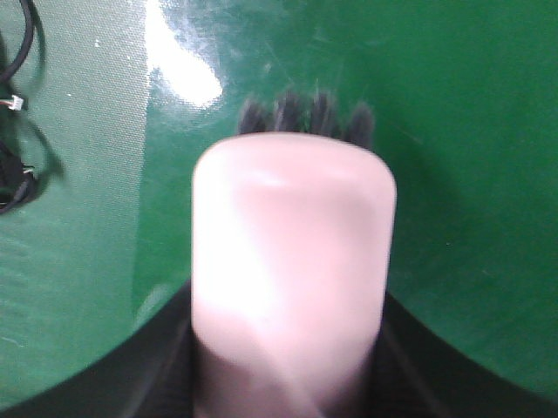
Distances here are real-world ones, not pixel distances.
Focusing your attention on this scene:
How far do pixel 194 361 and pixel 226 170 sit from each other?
0.157 feet

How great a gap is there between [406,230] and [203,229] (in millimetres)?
161

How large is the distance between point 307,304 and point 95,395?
0.037 meters

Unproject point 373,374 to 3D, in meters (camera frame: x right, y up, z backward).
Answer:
(0.023, -0.042, -0.101)

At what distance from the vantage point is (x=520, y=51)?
0.646 feet

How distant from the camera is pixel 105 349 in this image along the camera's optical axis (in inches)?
10.16

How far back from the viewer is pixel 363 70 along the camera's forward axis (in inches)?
8.01

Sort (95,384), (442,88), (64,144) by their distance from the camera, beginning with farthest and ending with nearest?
(64,144)
(442,88)
(95,384)

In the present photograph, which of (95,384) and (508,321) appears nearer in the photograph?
(95,384)

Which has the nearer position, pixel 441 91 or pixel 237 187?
pixel 237 187

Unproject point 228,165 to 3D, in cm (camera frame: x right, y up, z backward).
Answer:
(-0.9, 0.5, -8.0)

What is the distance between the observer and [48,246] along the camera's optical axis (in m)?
0.242

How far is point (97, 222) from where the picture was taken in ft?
0.774

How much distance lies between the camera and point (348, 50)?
202mm

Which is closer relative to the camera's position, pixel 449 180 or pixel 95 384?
pixel 95 384

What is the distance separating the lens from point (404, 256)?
0.226 metres

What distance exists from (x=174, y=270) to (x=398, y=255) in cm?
12.2

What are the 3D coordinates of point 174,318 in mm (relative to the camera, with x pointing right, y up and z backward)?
(-22, -27, -94)

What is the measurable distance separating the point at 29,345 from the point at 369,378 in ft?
0.786

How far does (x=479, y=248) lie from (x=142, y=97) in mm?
186

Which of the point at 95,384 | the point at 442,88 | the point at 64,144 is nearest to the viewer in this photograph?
the point at 95,384

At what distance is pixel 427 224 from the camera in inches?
8.69

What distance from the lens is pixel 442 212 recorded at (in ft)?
0.716
